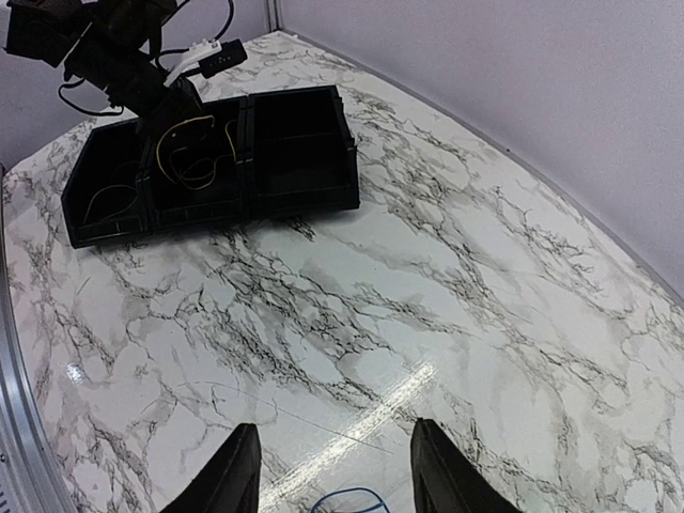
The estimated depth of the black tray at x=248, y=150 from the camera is 0.389 m.
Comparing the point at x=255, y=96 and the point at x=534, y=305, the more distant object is the point at x=255, y=96.
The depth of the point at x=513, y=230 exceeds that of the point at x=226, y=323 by 0.063 m.
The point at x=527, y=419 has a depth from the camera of 0.297 m.
